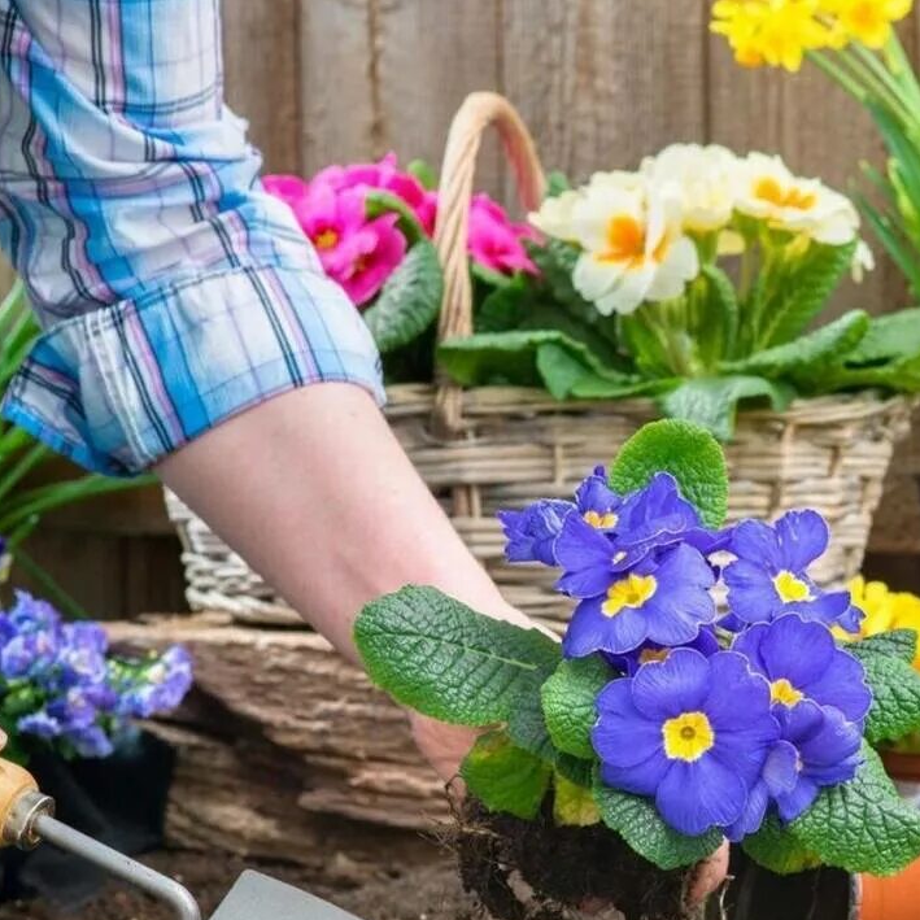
Need the wicker basket at (568, 439)'s length.
a: 0.35 m
b: 0.61 m
c: 0.19 m
Answer:
a
